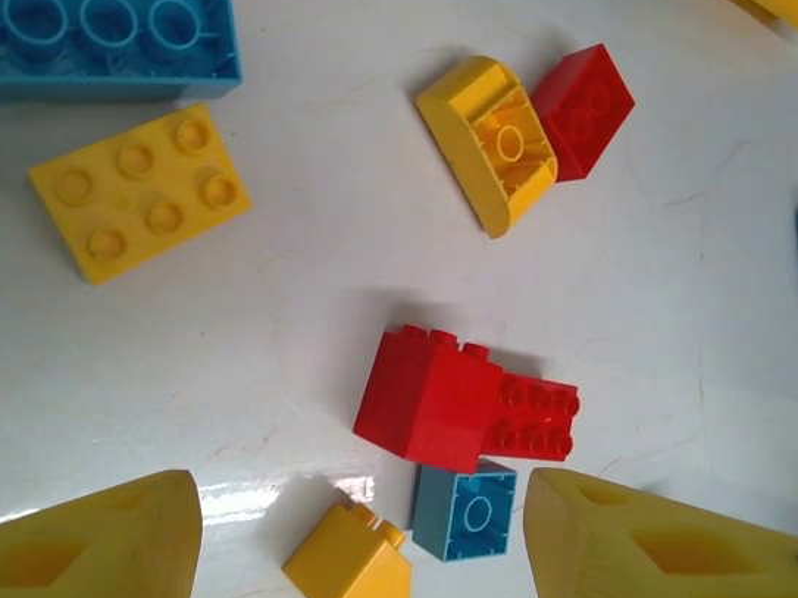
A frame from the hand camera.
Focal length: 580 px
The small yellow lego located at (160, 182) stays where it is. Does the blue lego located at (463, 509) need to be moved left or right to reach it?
left
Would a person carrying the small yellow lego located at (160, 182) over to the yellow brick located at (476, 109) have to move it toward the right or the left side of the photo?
right
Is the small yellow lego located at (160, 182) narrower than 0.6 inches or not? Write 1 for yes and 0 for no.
0
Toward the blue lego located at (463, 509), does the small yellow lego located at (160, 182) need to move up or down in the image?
down
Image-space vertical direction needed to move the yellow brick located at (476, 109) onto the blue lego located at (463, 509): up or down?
down
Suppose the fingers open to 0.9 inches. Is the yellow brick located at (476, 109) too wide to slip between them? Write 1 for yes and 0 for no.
1
